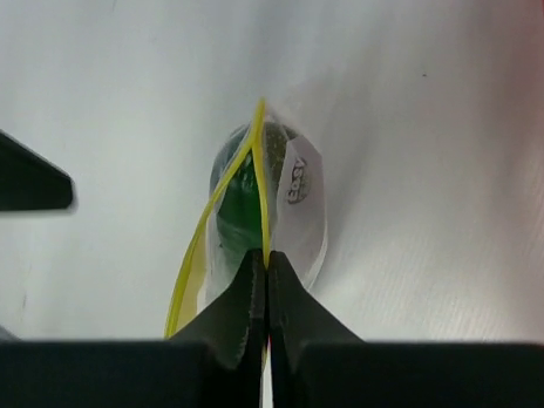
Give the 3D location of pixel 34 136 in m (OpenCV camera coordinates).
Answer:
(-0.202, -0.057, 0.388)

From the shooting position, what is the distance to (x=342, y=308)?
283 millimetres

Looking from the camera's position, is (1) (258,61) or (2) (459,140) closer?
(2) (459,140)

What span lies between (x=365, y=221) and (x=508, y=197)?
0.08 meters

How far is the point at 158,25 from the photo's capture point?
317 millimetres

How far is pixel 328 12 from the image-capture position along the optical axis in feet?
0.87

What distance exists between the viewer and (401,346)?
1.34 inches

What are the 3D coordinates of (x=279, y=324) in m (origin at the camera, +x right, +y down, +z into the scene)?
(0.001, 0.022, 0.086)

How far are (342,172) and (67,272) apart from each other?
0.851ft

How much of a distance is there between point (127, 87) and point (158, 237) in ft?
0.37

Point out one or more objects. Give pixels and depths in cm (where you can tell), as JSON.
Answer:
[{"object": "yellow-green strip", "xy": [263, 171], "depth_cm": 13.5}, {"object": "dark green vegetable", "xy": [236, 206], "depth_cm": 13.8}, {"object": "clear bag", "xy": [311, 228]}, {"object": "white table", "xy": [127, 55], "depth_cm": 33.4}]

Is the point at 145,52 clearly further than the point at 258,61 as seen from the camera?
Yes

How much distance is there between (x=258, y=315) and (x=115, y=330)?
32.0cm

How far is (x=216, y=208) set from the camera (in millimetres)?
142

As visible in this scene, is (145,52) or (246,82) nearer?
(246,82)

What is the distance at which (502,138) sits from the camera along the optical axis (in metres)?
0.23

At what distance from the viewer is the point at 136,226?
350 mm

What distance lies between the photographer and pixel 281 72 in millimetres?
281
